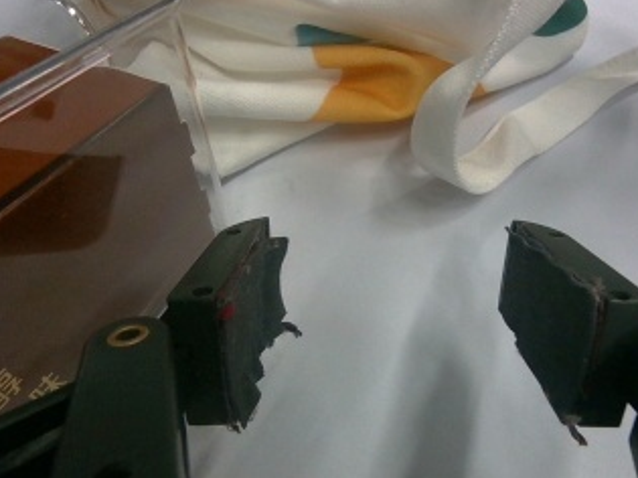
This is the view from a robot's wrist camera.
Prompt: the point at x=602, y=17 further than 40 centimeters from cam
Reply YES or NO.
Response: NO

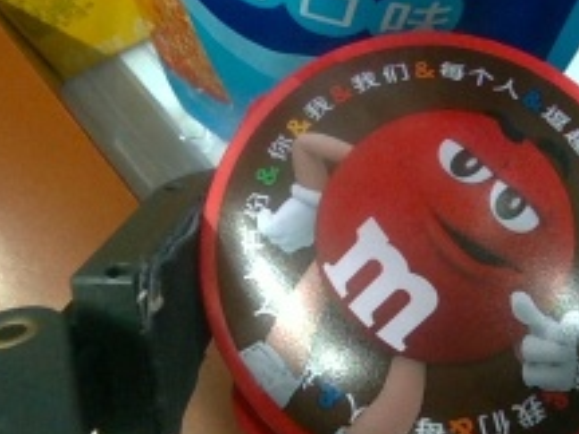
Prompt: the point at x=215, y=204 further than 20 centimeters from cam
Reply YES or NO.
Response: NO

